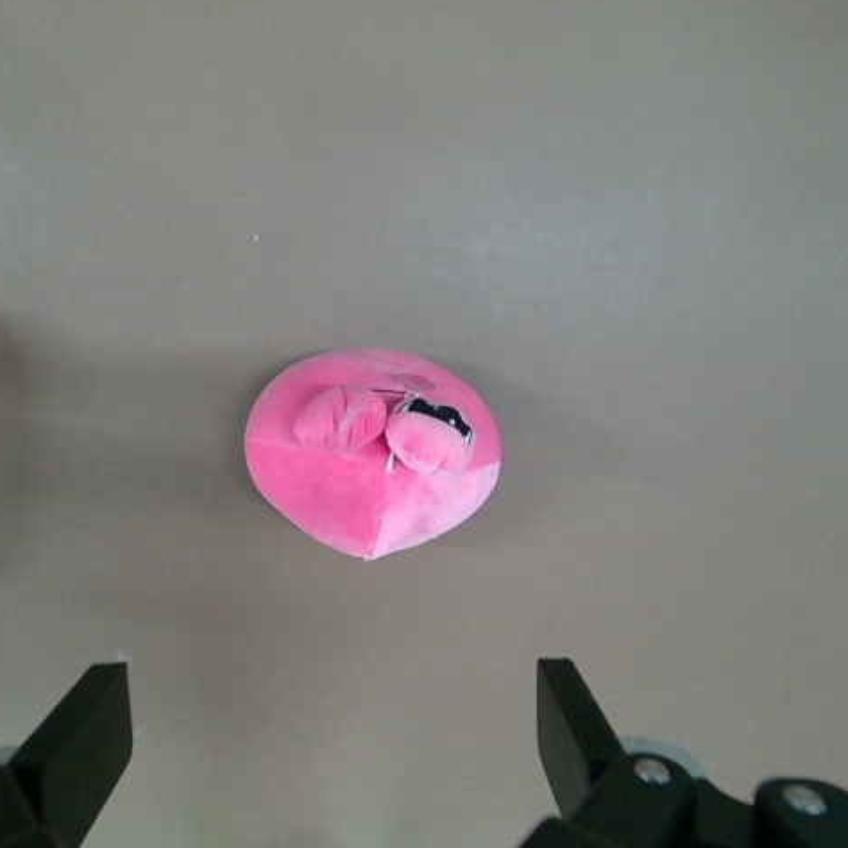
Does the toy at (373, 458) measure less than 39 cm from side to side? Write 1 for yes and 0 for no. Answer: 1
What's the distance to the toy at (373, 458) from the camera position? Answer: 43.5 cm.
